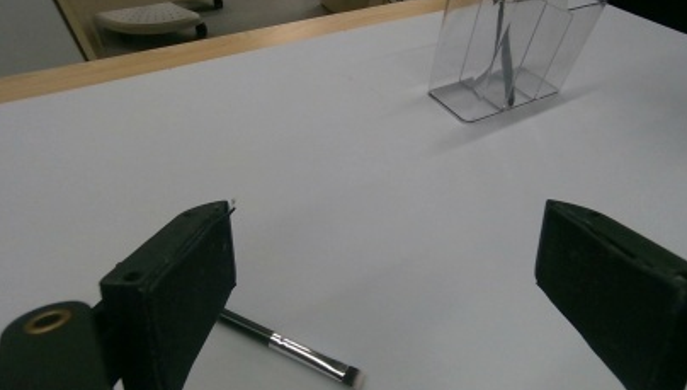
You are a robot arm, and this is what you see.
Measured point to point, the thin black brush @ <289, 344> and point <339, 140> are 17 centimetres apart.
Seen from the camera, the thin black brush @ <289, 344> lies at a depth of 18 centimetres.
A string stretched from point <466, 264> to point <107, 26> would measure 193 centimetres.
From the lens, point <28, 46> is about 110 centimetres away.
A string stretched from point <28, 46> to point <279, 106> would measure 123 centimetres.
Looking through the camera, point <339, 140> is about 30 centimetres away.
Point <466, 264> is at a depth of 22 centimetres.
